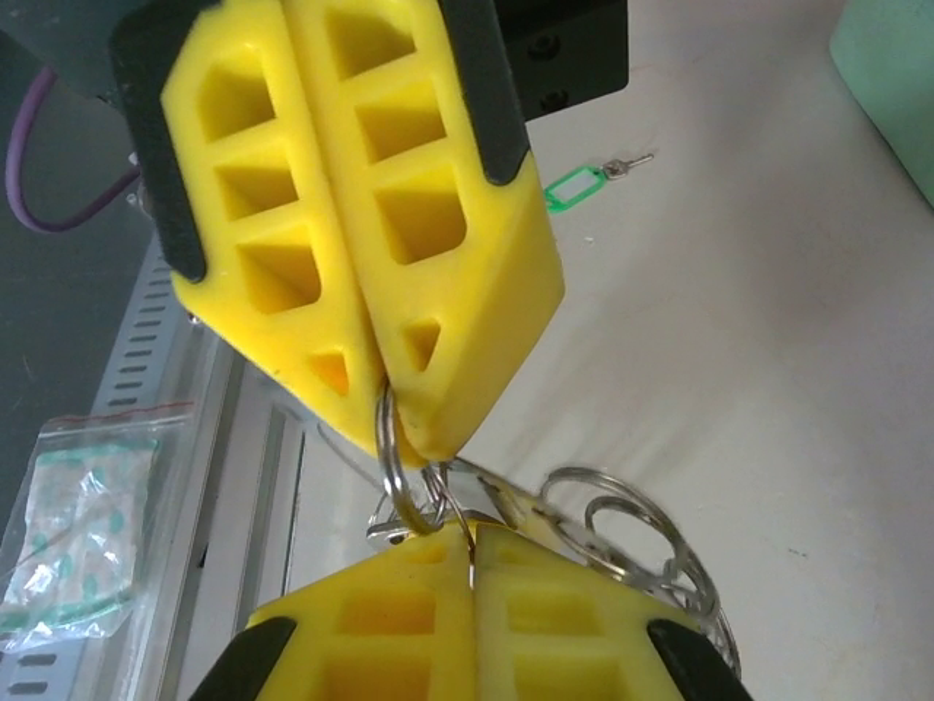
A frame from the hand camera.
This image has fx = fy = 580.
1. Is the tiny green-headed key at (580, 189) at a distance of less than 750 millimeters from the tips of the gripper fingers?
Yes.
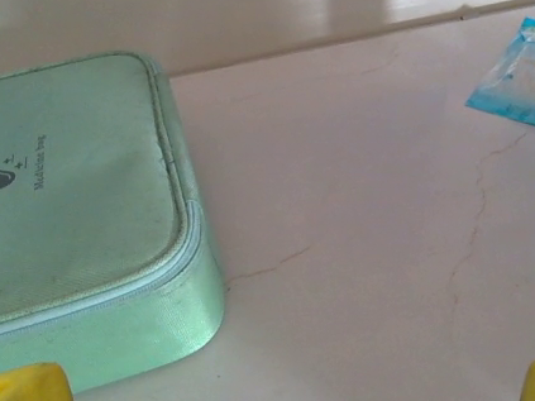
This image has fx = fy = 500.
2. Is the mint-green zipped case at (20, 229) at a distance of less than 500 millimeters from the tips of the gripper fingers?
Yes.
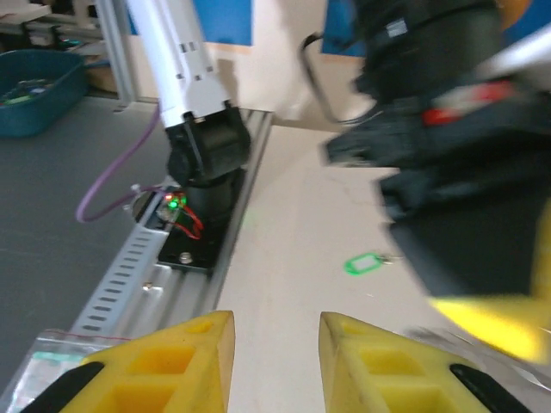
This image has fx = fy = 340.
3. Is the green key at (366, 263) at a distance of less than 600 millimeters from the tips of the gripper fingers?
Yes.
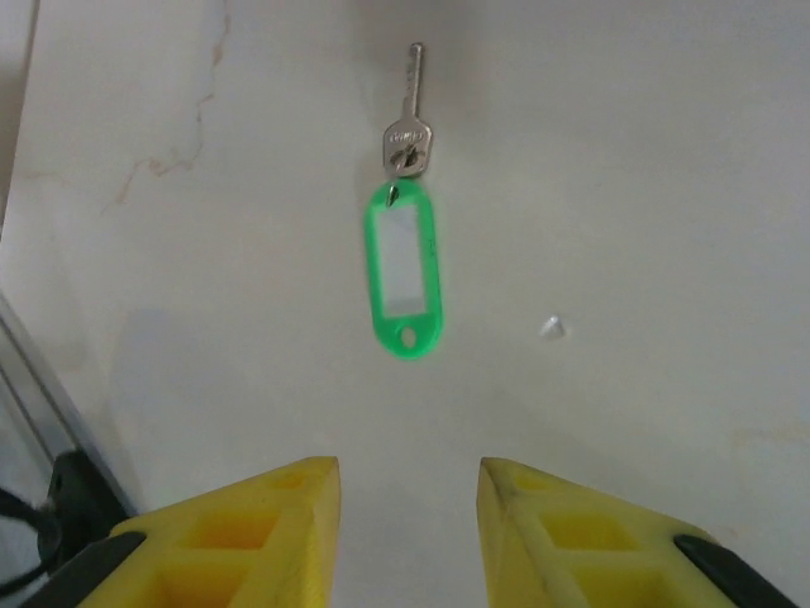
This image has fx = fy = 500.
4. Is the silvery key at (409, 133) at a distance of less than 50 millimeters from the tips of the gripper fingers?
No.
